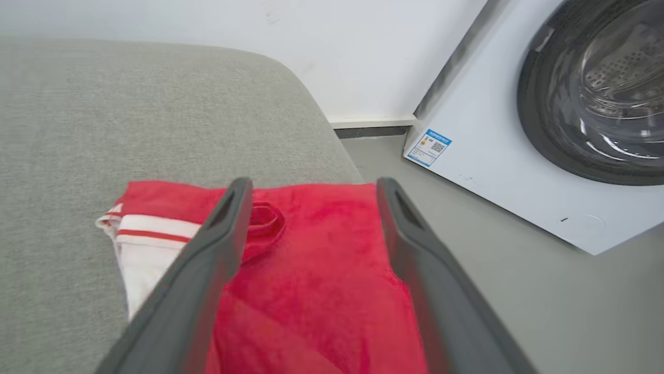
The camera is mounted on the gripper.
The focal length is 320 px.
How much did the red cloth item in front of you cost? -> Can't tell from the photo
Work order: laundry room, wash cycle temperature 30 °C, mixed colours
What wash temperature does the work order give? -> 30 °C
Distance of pixel column 331, row 32 from the lens? Reply in plain English. -> Depth: 0.591m.
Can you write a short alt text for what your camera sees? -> A gripper reaches over a red and white garment on a grey fabric surface, with a front-loading appliance nearby.
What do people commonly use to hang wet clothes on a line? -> Clothes pegs
How much farther into the scene does the white washing machine at column 580, row 89 lie than pixel column 306, row 240? Reply in plain English. -> Something like 0.373m.
Which is further off, the garment at column 312, row 288 or pixel column 283, row 3? Reply in plain English. -> The more distant is pixel column 283, row 3.
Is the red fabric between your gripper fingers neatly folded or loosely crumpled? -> It is lying loosely and is not neatly folded.
Depth estimate for pixel column 275, row 34, please. Reply in plain English. -> Roughly 0.553m from the viewpoint.
